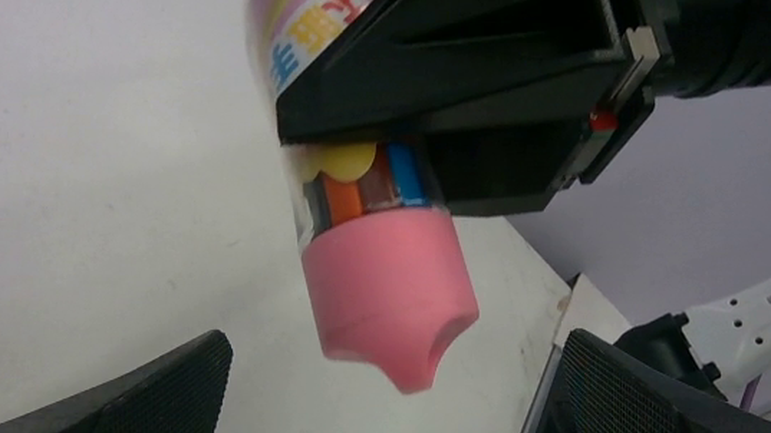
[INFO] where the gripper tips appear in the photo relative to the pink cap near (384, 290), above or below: below
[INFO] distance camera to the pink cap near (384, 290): 5.0 inches
